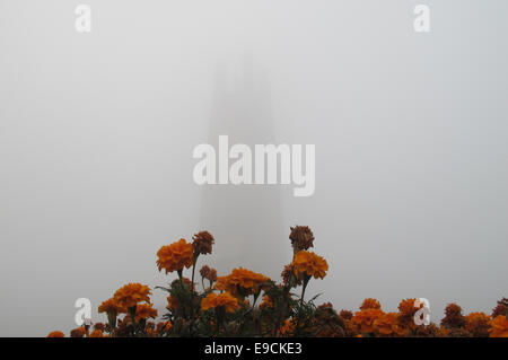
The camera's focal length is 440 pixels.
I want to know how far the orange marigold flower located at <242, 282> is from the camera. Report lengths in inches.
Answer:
roughly 18.6 inches
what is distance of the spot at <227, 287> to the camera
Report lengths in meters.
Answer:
roughly 0.483 meters
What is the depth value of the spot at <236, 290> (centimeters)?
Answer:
roughly 48.1 centimeters
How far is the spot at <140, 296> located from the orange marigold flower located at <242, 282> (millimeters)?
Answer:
roughly 114 millimeters
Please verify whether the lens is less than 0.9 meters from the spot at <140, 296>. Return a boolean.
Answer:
true
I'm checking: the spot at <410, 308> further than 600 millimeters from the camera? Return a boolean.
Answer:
false
